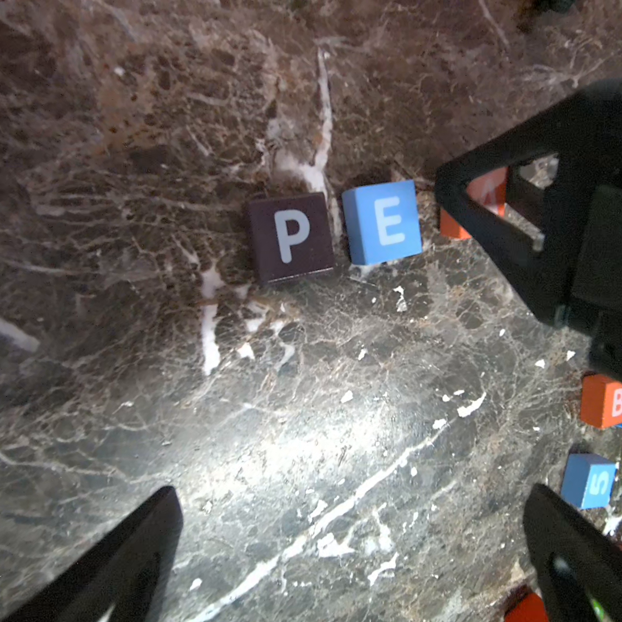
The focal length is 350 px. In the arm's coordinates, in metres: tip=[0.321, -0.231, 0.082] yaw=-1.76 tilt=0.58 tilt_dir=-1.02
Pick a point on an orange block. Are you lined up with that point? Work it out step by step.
Orange block: pixel (605, 410)
Where the gripper would land: (286, 415)
Gap right in the picture ~ 0.210 m
Gap up in the picture ~ -0.027 m
Picture right, in the arm's axes = (cos(yaw), sin(yaw)) = (cos(-1.76), sin(-1.76)) = (-0.188, -0.982)
Picture up, in the arm's axes = (-sin(yaw), cos(yaw)) = (0.982, -0.188)
Move = gap right * picture right + gap up * picture up = 0.210 * (-0.188, -0.982) + (-0.027) * (0.982, -0.188) = (-0.066, -0.201) m
New position = tip + move = (0.321, -0.231) + (-0.066, -0.201) = (0.255, -0.432) m
Distance to move = sqrt((-0.066)**2 + (-0.201)**2) = 0.212 m
Lined up (within 0.02 m)? 0.212 >= 0.02, so no
